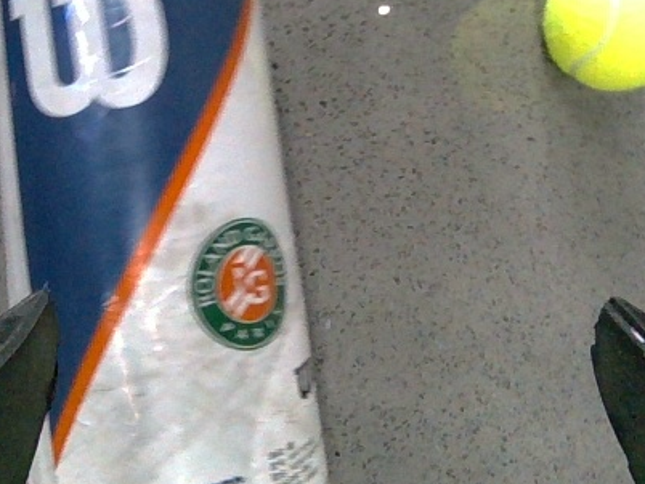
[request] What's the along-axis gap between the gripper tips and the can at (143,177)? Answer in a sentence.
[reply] Measured along the approach axis, the fingertips are short of the can at (143,177) by 4.2 centimeters.
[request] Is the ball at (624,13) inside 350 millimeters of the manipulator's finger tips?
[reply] yes
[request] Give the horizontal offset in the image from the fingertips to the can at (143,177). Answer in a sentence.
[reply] To line the gripper up with the can at (143,177), it needs to move 3.4 centimeters to the left.
